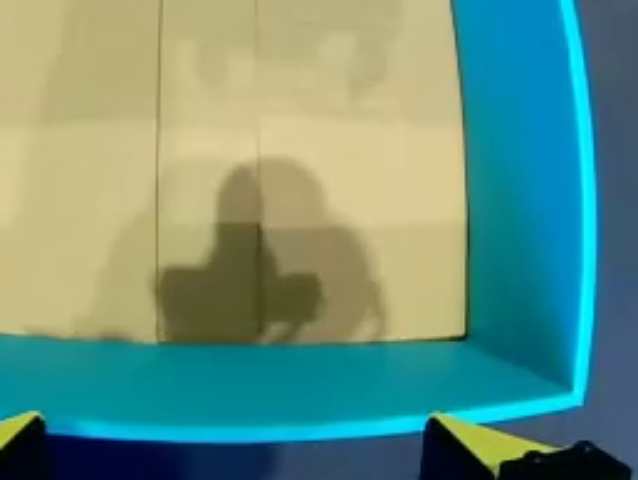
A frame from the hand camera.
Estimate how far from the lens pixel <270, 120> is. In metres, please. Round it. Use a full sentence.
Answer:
Pixel <270, 120> has a depth from the camera of 0.33 m.
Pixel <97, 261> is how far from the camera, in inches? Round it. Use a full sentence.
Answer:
In camera coordinates, pixel <97, 261> has a depth of 13 in.
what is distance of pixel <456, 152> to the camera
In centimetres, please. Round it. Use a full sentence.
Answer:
Pixel <456, 152> appears at a camera distance of 36 cm.
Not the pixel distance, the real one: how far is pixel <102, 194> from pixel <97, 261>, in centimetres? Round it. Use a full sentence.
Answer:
The vector from pixel <102, 194> to pixel <97, 261> has a length of 4 cm.
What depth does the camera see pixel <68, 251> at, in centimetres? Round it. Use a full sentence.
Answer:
From the lens, pixel <68, 251> is about 32 cm away.
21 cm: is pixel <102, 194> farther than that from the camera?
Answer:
yes
